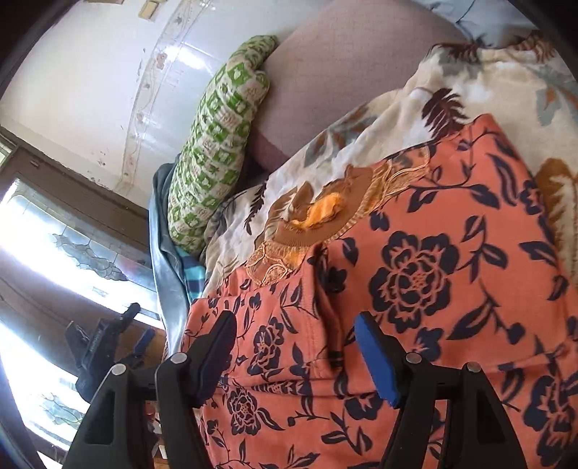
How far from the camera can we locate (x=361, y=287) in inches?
7.01

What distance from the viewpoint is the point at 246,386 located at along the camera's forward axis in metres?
0.235

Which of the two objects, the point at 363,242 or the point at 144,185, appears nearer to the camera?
the point at 363,242

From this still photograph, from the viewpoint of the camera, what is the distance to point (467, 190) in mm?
130

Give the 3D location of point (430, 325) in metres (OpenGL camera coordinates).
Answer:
(0.091, -0.048, -0.122)

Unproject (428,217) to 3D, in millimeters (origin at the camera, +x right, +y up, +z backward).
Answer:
(107, 29, -152)

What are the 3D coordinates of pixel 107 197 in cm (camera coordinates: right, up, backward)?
(-104.6, 32.0, -90.4)

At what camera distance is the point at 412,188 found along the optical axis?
0.563 ft

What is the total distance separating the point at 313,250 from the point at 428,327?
0.138 m

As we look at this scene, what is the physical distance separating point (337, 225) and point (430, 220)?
0.353ft

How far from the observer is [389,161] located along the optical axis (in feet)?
0.691

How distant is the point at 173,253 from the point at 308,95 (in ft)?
1.657

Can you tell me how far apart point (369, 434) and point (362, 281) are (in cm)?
12.6

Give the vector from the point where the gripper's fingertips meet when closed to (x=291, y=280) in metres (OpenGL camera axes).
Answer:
(-0.003, 0.008, -0.106)

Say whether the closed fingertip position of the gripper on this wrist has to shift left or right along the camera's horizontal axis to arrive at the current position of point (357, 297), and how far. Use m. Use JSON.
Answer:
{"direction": "right", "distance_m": 0.052}

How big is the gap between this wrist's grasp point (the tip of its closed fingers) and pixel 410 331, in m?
0.081

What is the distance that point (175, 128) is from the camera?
0.722 m

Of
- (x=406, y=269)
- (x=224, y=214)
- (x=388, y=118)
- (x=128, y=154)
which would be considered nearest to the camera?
(x=406, y=269)

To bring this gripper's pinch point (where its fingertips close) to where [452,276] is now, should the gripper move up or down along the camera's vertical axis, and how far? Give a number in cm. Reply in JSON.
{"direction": "up", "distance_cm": 2.1}

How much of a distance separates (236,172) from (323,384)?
17.49 inches

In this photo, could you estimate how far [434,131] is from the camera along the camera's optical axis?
0.579 ft

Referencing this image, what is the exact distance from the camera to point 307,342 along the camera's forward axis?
17.9 centimetres

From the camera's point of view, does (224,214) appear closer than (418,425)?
No

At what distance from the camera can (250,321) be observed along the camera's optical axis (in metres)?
0.272

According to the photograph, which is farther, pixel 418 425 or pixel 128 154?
pixel 128 154

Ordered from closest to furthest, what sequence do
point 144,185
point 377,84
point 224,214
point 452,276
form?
point 452,276
point 377,84
point 224,214
point 144,185

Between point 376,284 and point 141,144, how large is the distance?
1.138 meters
